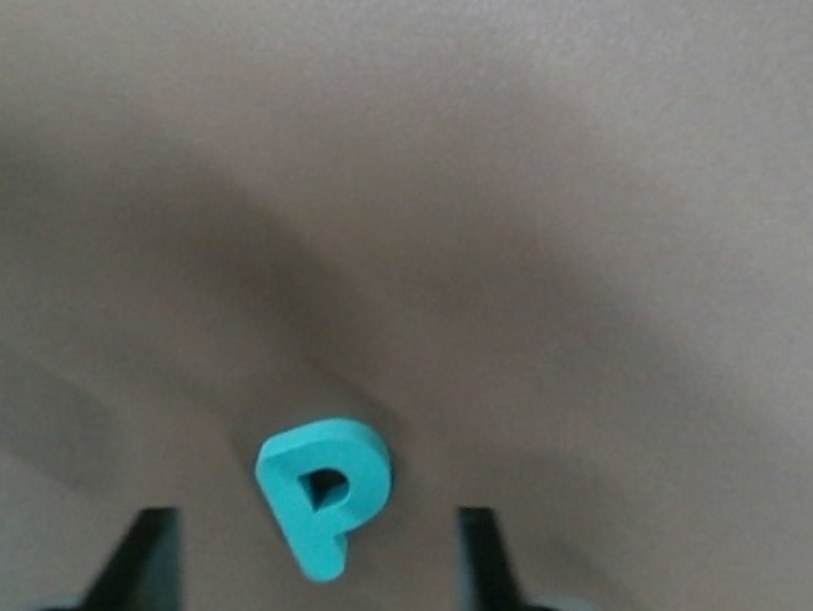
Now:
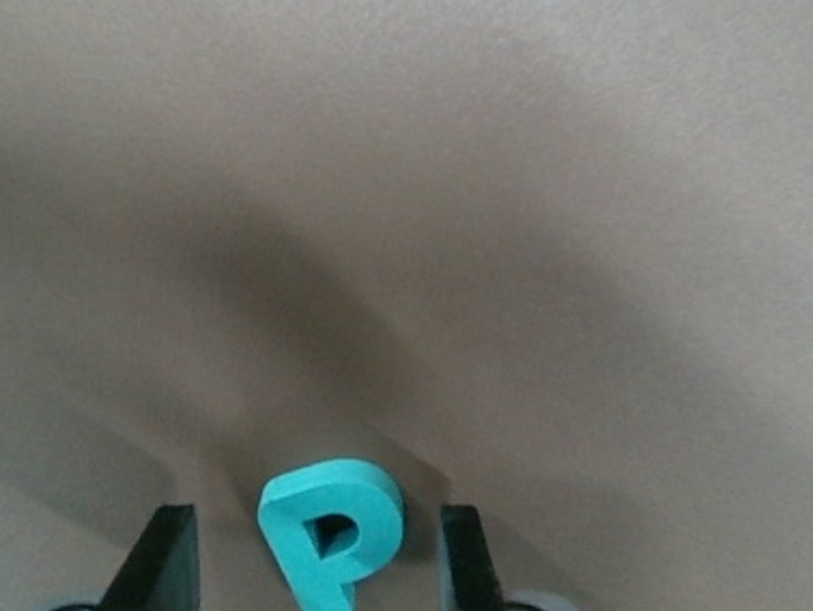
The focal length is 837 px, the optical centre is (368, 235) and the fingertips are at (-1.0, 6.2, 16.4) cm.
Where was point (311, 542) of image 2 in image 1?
[306, 496]
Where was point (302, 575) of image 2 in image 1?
[296, 526]
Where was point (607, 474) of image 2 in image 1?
[590, 455]
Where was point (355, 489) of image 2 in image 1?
[347, 445]
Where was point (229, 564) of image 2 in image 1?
[226, 517]
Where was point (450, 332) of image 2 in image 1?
[435, 314]
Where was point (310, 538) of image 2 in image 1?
[305, 492]
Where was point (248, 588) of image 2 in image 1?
[245, 538]
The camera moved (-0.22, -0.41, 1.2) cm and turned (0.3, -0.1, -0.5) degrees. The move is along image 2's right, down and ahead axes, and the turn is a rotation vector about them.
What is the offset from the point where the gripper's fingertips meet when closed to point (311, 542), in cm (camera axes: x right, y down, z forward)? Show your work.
In image 1: (306, 496)
Lens distortion: small
With the camera's turn undone = (306, 496) rotated by (-0.3, 0.1, 0.5) degrees = (305, 500)
Disparity in y = 500 − 542 = -42 px
Pixels from centre = 500 − 235 = 265 px
Depth = (focal length × move down − pixels from centre × move ahead) / disparity = (837 × (-0.41) − 265 × 1.2) / (-42) = (-343.17 − 318) / (-42) = -661.17 / (-42) = 15.7 cm
Right of the camera = (x − centre x) × depth / focal length = (311 − 368) × 15.7 / 837 = -1.1 cm
Down from the camera = (y − centre y) × depth / focal length = (542 − 235) × 15.7 / 837 = 5.8 cm
From the fingertips = (right, down, depth) − fingertips = (-1.1, 5.8, 15.7) − (-1.0, 6.2, 16.4) = (-0.1, -0.4, -0.7) cm
Between the fingers? yes
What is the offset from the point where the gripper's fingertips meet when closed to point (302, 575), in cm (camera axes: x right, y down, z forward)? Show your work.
In image 1: (296, 526)
Lens distortion: small
With the camera's turn undone = (296, 526) rotated by (-0.3, 0.1, 0.5) degrees = (295, 530)
Disparity in y = 530 − 575 = -45 px
Pixels from centre = 530 − 235 = 295 px
Depth = (focal length × move down − pixels from centre × move ahead) / disparity = (837 × (-0.41) − 295 × 1.2) / (-45) = (-343.17 − 354) / (-45) = -697.17 / (-45) = 15.5 cm
Right of the camera = (x − centre x) × depth / focal length = (302 − 368) × 15.5 / 837 = -1.2 cm
Down from the camera = (y − centre y) × depth / focal length = (575 − 235) × 15.5 / 837 = 6.3 cm
From the fingertips = (right, down, depth) − fingertips = (-1.2, 6.3, 15.5) − (-1.0, 6.2, 16.4) = (-0.2, 0.1, -0.9) cm
Between the fingers? yes
